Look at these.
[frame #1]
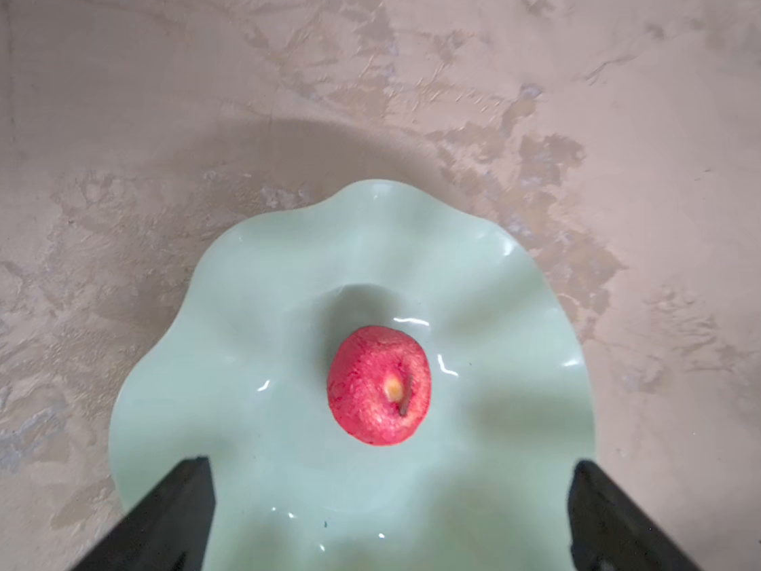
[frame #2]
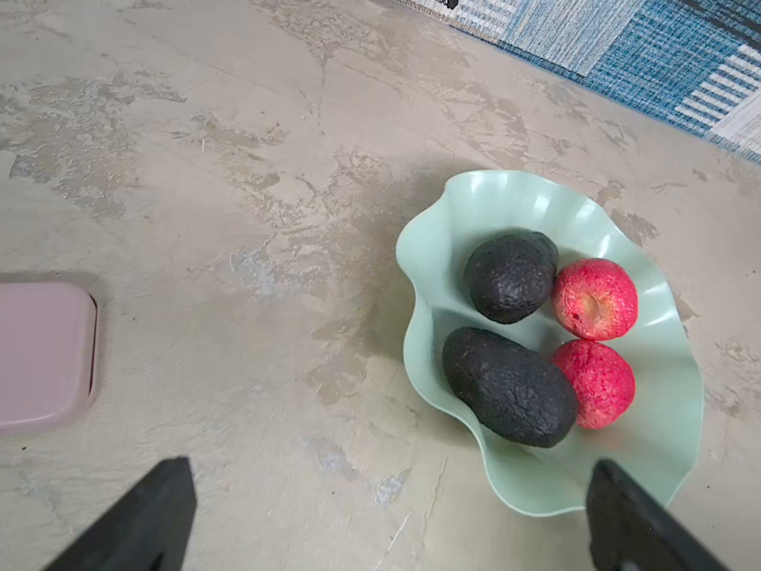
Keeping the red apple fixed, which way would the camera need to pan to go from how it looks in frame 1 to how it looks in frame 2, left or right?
left

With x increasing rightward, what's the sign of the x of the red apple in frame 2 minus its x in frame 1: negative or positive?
positive

